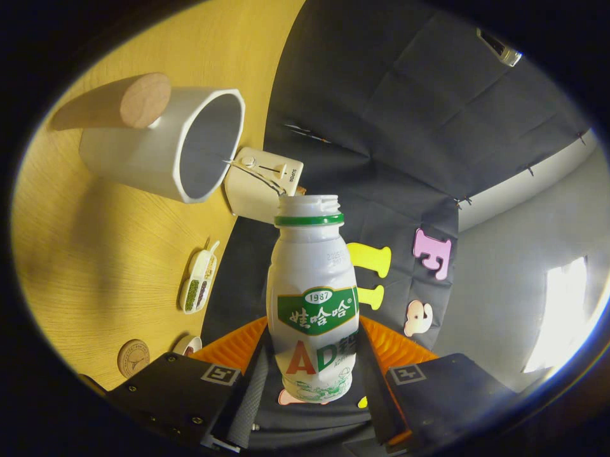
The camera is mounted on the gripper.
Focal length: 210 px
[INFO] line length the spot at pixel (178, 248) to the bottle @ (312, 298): 353 mm
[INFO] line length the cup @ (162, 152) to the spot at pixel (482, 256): 3231 mm
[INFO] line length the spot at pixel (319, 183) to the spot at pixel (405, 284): 808 mm
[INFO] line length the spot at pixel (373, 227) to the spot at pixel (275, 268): 1072 mm
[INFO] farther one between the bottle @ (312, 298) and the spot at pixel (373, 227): the spot at pixel (373, 227)
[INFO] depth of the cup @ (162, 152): 96 mm
